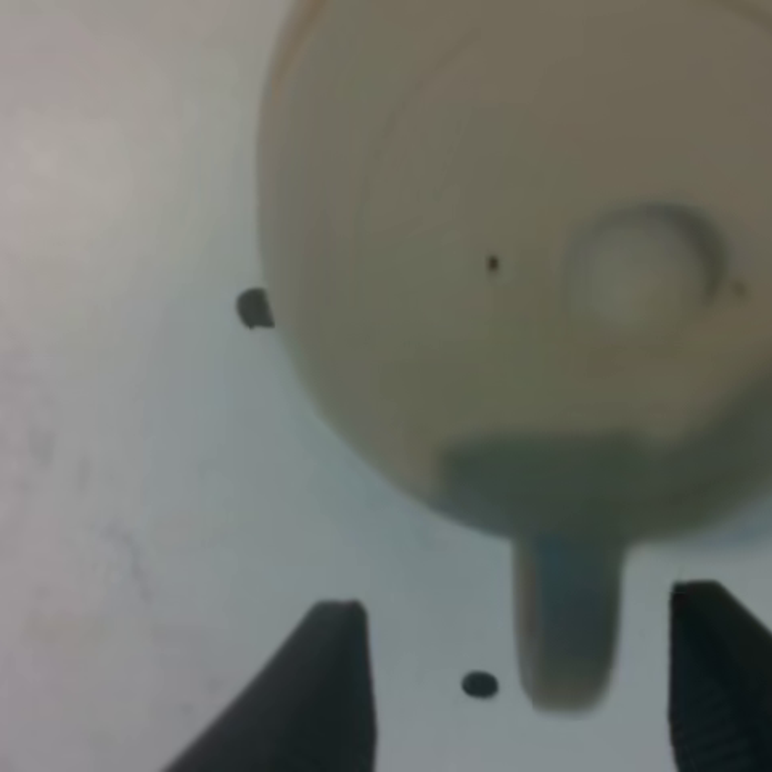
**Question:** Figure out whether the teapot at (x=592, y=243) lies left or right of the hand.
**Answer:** The teapot at (x=592, y=243)? right.

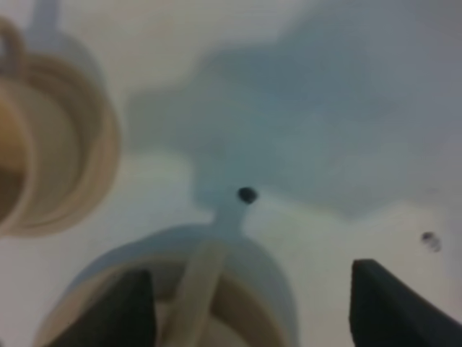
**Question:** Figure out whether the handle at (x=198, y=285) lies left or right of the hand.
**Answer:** The handle at (x=198, y=285)? left.

